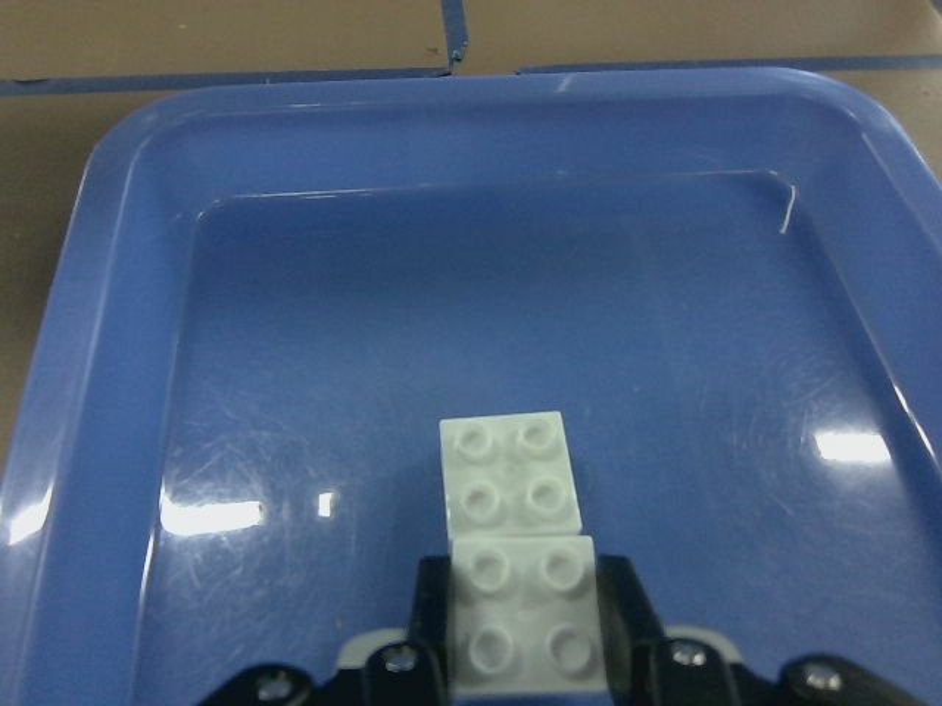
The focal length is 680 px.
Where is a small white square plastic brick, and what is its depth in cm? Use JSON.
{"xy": [505, 464], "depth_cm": 16.9}
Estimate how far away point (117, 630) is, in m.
0.162
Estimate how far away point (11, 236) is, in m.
0.234
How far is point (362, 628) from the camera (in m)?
0.168
